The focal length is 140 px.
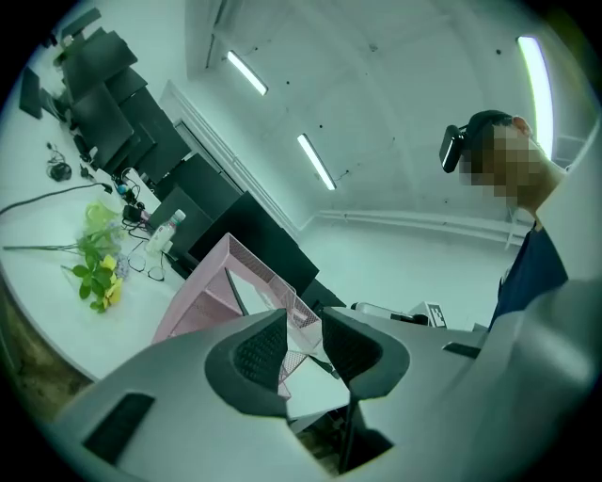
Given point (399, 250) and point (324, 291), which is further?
point (399, 250)

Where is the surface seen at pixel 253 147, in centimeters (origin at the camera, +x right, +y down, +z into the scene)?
(-108.1, -209.7, 278.1)

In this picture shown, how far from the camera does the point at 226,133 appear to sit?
7.834 ft

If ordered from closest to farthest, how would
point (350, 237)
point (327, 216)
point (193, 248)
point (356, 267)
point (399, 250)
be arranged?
point (193, 248) → point (399, 250) → point (356, 267) → point (350, 237) → point (327, 216)

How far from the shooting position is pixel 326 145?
246.6 centimetres

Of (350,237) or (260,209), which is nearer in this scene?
(260,209)

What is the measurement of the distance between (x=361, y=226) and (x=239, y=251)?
292.3 cm

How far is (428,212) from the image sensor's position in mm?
1990

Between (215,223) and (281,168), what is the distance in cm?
327.7

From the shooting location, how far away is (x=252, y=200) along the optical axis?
1.646ft

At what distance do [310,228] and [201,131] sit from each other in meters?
3.522

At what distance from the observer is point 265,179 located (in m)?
3.114

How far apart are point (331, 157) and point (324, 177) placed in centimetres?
59.5

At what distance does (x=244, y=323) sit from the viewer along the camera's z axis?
79mm

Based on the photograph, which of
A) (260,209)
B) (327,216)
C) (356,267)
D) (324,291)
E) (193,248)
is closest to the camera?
(193,248)

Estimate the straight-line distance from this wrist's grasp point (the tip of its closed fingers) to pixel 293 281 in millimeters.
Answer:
555

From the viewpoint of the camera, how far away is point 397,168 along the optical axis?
1.886 m

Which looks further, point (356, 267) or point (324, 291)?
point (356, 267)

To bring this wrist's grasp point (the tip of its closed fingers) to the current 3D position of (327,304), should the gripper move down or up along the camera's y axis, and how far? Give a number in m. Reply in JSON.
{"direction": "down", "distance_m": 0.524}

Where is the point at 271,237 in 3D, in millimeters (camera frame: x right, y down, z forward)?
(-121, -10, 561)

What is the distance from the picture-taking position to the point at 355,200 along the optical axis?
3109 mm

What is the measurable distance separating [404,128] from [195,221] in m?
2.468

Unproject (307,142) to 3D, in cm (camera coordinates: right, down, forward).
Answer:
(9.2, -160.3, 206.2)

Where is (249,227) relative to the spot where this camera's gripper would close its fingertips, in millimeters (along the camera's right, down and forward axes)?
(-201, -101, 400)

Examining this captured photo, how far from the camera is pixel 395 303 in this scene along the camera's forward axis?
63.88 inches

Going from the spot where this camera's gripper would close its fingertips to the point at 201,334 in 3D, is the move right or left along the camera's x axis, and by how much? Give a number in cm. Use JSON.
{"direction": "left", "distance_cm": 6.3}

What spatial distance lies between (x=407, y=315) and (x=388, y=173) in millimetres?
2632
